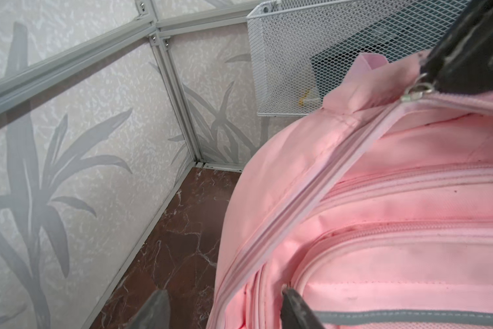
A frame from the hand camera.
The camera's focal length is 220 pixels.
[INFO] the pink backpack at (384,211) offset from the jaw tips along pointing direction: 49 millimetres.
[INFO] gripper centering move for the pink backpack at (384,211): 98 millimetres to the right, 9 millimetres up.
